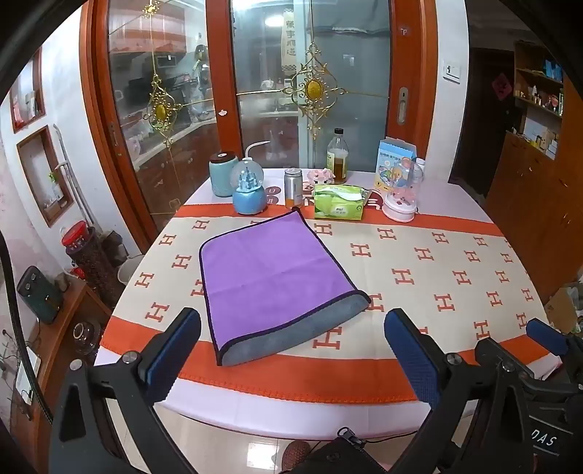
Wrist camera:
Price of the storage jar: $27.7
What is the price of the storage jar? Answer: The storage jar costs $27.7.
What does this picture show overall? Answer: A wide-angle view of a home interior, with a purple cloth spread on a table, several containers along its far edge, glass-paned doors behind it, and black gripper parts in the foreground.
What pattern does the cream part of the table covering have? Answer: It has rows of small reddish-orange motifs.
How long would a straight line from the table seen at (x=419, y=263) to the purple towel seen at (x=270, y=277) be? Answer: 35.9 centimeters
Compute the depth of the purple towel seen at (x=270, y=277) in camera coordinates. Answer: 46.4 centimeters
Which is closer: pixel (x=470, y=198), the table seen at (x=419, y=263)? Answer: the table seen at (x=419, y=263)
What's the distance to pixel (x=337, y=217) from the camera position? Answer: 60.3 centimeters
